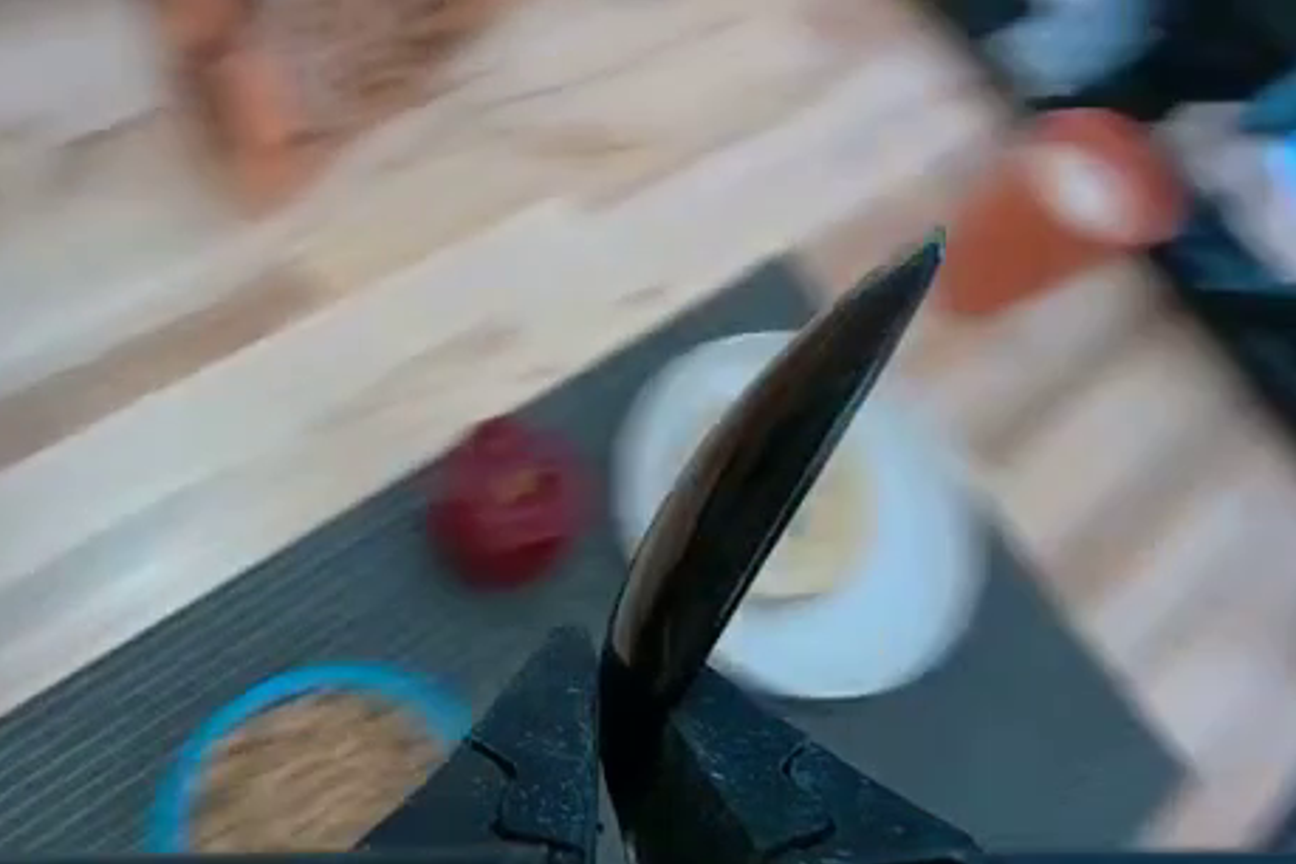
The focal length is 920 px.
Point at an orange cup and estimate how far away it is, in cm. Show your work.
Position in the image: (1077, 204)
Endpoints: (1020, 148), (1073, 272)
Size in the image = sqrt((1073 - 1020)^2 + (272 - 148)^2) = 135 px
Physical size: about 6.8 cm
Depth = focal length * physical size / size in the image = 920 * 6.8 / 135 = 46.3 cm
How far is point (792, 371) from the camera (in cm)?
8.1
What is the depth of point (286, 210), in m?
0.448
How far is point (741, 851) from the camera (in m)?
0.062
